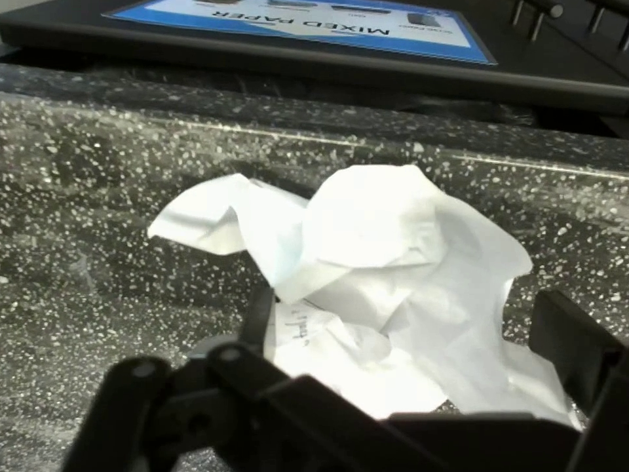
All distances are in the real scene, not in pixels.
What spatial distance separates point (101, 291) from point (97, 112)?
0.305 ft

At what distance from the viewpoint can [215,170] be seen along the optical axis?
19.0 cm

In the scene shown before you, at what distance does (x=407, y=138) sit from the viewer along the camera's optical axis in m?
0.179

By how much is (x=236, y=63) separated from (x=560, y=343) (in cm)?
29.0

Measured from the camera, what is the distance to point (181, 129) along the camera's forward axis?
182 mm

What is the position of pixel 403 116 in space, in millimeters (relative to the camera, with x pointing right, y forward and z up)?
(37, 198, 49)

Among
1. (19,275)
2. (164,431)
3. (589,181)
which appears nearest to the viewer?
(164,431)

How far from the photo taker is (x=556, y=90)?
1.083ft

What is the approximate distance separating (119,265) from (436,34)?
12.65 inches

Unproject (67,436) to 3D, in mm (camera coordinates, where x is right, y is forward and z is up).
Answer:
(-161, 312, -131)

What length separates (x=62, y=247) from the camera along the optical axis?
0.727ft

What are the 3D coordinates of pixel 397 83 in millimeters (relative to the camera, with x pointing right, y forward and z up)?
(59, 341, 108)

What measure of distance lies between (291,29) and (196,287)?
243 millimetres

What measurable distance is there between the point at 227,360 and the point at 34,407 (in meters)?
0.259

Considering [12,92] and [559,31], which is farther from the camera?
[559,31]

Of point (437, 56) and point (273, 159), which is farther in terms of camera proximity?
point (437, 56)

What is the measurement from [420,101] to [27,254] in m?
0.270

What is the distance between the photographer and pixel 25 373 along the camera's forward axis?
279 mm

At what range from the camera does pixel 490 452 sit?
82 mm

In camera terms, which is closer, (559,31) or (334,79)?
(334,79)

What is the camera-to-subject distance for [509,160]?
0.569 ft

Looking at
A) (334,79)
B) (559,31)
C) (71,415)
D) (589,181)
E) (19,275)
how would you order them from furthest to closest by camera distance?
(559,31), (334,79), (71,415), (19,275), (589,181)

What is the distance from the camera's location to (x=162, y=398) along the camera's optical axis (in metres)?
0.098
